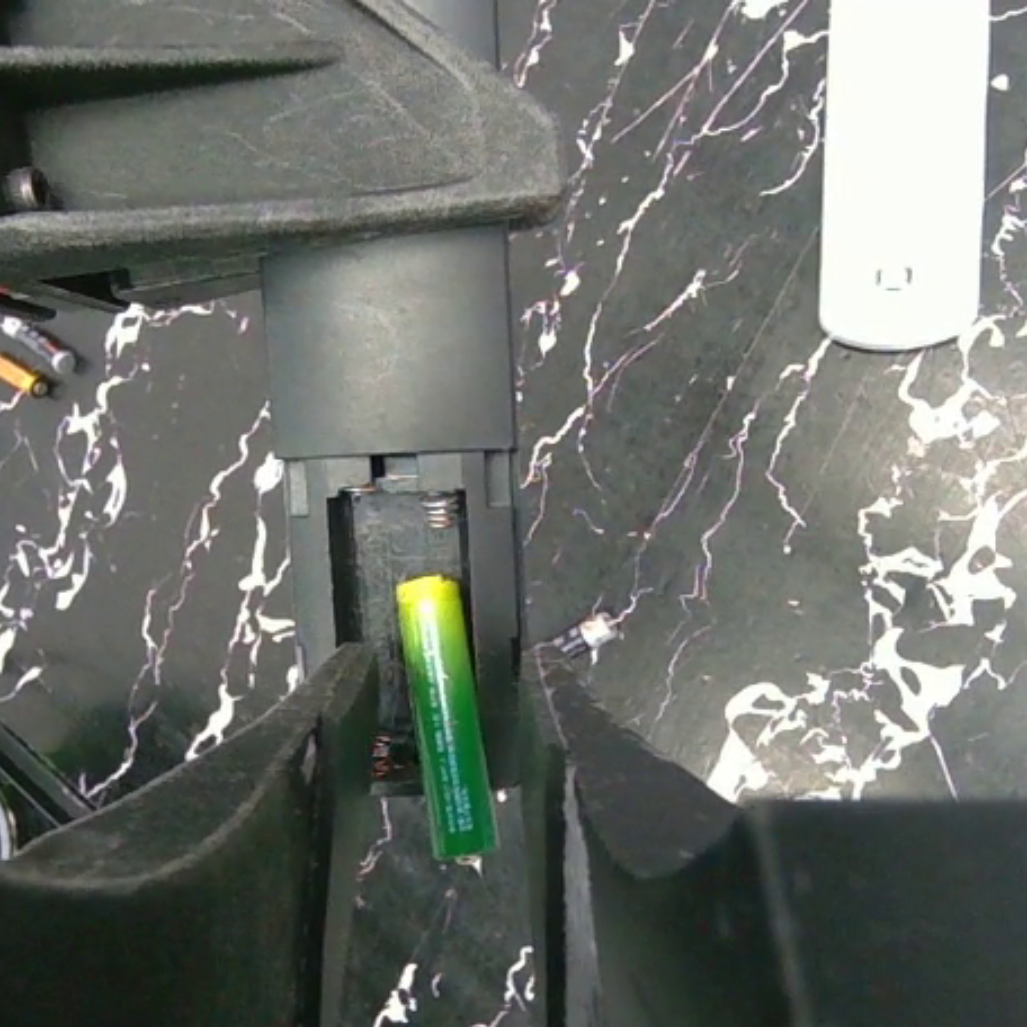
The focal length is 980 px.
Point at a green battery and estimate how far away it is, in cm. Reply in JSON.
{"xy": [433, 631], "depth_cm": 14.7}
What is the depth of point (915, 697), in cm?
30.7
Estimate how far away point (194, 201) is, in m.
0.14
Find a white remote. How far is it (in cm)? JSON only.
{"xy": [906, 106], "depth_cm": 29.0}
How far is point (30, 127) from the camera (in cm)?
13.2
